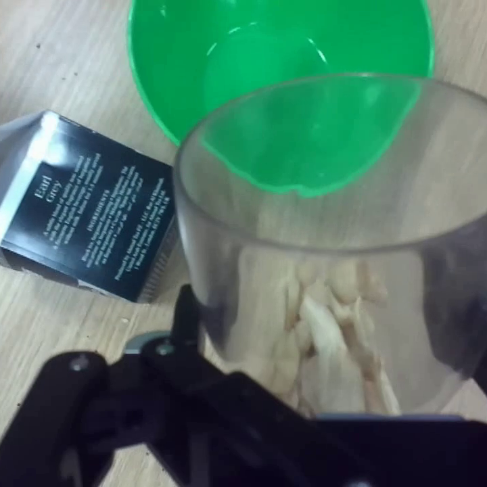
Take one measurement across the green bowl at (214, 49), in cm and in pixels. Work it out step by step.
Real span: about 15.4 cm
Edges: (132, 71), (431, 71)
Span in pixels = 431 - 132 = 299 px
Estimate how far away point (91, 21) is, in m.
0.323
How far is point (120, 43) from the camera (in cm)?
32.3
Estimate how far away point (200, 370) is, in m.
0.107
